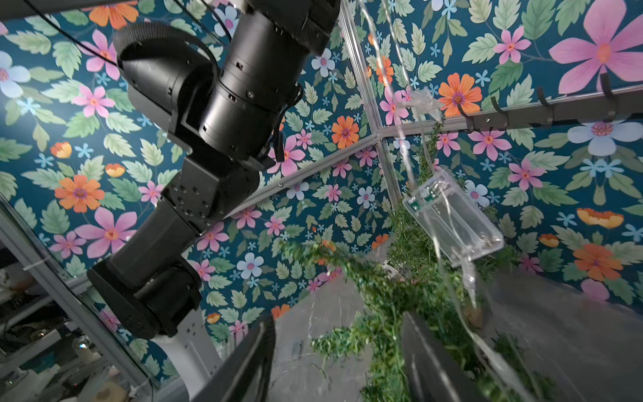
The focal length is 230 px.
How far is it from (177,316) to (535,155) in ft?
2.466

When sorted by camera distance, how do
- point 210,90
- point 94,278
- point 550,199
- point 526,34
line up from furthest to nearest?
point 550,199 > point 526,34 > point 94,278 > point 210,90

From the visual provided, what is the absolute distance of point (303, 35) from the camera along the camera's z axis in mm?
155

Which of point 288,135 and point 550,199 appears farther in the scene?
point 288,135

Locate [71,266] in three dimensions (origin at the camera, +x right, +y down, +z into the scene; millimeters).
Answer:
(-678, 171, 585)

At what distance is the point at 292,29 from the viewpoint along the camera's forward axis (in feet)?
0.500

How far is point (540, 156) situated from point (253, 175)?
1.947 ft

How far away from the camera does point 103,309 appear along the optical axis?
0.610 metres

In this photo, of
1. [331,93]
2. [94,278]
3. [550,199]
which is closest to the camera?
[94,278]

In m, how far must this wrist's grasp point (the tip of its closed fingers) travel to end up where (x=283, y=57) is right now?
0.170

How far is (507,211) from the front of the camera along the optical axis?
603mm

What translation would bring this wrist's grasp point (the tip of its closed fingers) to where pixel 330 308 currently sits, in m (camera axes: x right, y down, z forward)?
(-0.004, 0.295, 0.641)

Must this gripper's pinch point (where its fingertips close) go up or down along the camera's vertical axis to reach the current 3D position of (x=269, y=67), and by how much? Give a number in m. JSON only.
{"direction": "up", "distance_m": 0.141}

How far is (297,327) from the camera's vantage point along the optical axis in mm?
719

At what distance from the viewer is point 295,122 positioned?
0.787m

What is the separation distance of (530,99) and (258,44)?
21.62 inches

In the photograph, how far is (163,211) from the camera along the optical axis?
0.787ft

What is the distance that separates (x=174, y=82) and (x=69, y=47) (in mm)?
646

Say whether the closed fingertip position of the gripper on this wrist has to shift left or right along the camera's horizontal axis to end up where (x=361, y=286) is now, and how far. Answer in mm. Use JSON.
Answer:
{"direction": "right", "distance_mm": 20}

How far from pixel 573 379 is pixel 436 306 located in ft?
1.530

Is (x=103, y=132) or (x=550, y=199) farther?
(x=103, y=132)

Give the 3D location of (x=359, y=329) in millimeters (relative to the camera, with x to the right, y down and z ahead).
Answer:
(22, 100, 181)

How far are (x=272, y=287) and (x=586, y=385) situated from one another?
803 mm

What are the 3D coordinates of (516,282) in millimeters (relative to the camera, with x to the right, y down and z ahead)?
(481, 212, 586)

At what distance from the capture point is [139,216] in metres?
0.630

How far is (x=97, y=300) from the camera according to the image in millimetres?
602

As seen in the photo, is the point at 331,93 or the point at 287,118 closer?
the point at 287,118
